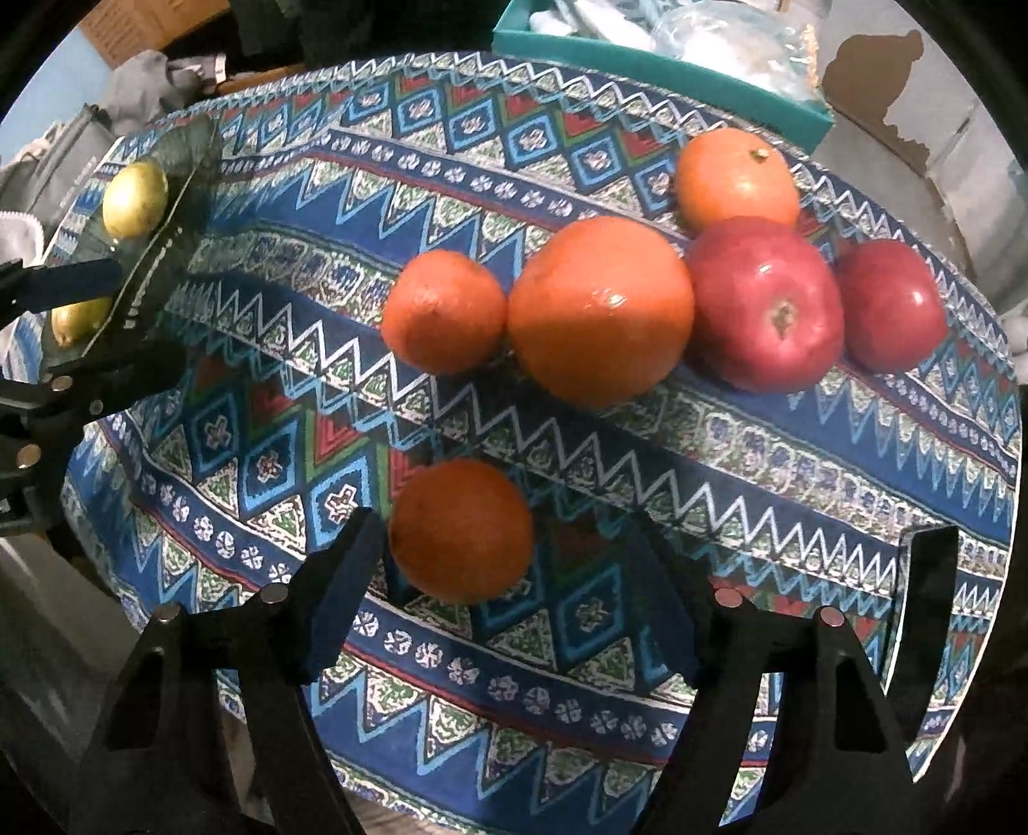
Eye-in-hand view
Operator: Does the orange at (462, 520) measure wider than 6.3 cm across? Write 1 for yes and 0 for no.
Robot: 0
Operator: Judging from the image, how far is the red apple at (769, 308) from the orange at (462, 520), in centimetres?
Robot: 11.8 cm
